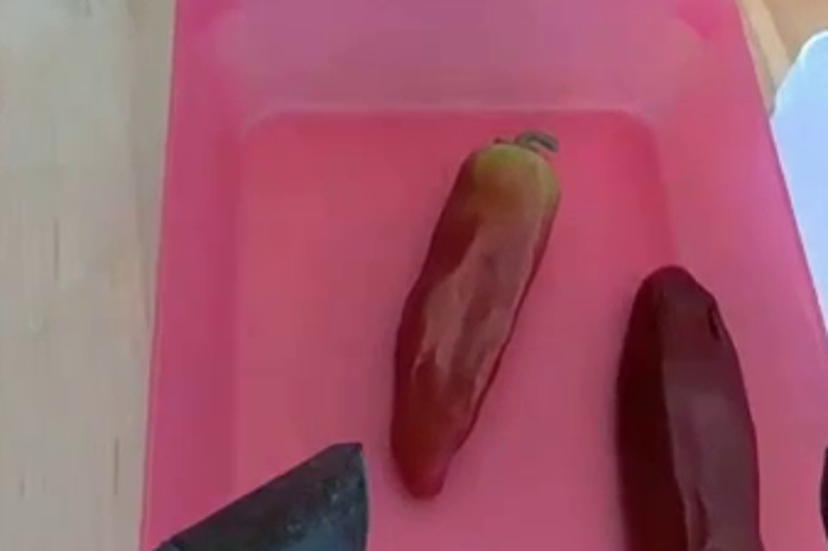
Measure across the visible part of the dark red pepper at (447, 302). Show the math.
Actual size: about 3.4 cm
Edges: (413, 289), (511, 327)
Size in the image = sqrt((511 - 413)^2 + (327 - 289)^2) = 105 px
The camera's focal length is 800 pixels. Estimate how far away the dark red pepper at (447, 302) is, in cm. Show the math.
Distance from the camera = focal length * actual size / size in the image = 800 * 3.4 / 105 = 25.9 cm
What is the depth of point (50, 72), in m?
0.303
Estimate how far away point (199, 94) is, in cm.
25.1
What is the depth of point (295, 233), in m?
0.290
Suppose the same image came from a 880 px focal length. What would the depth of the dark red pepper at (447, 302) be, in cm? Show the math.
Distance from the camera = focal length * actual size / size in the image = 880 * 3.4 / 105 = 28.5 cm
